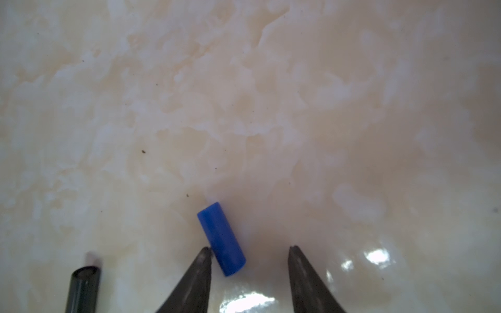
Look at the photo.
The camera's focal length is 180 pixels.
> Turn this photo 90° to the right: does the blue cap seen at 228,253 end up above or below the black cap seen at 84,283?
Below.
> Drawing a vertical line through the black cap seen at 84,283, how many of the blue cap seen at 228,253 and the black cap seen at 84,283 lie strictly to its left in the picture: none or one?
None.
